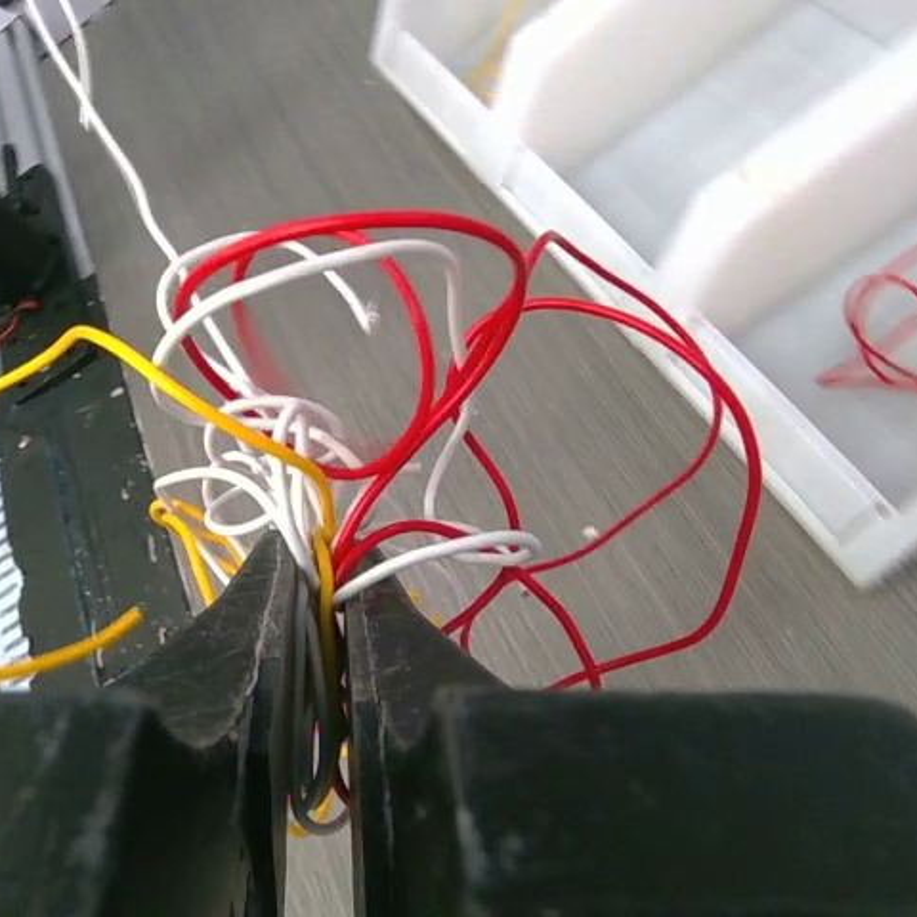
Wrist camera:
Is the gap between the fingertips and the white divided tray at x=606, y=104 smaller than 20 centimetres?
no
